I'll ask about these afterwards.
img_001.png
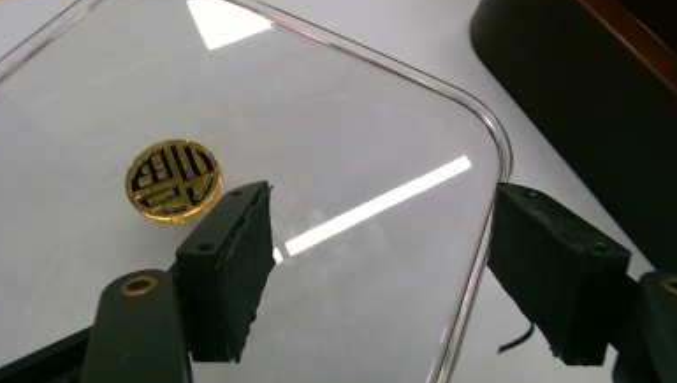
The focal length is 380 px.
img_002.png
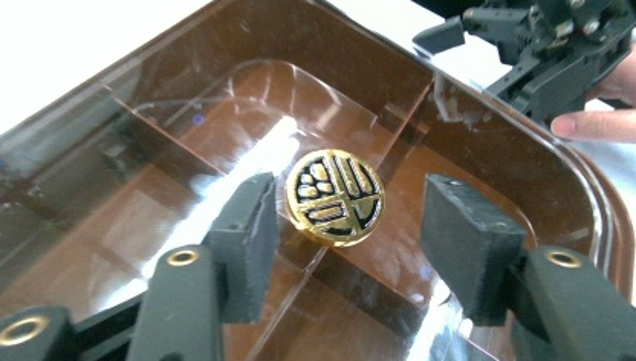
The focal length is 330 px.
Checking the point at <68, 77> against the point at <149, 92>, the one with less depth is the point at <149, 92>.
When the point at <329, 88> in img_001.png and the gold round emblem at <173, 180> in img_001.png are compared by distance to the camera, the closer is the gold round emblem at <173, 180> in img_001.png.
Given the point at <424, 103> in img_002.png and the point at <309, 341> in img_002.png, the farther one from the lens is the point at <424, 103> in img_002.png.
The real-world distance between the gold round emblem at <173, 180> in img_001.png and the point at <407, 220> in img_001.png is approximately 10.2cm.
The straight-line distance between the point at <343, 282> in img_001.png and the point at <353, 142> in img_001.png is 7.1cm.
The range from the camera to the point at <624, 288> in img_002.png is 14.8cm.
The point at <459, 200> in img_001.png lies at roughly 18.6cm from the camera.
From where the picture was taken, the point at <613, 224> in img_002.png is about 16.2cm away.
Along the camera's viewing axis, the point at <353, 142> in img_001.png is 19.5cm out.
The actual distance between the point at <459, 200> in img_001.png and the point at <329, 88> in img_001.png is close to 9.2cm.
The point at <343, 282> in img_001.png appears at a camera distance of 16.5cm.
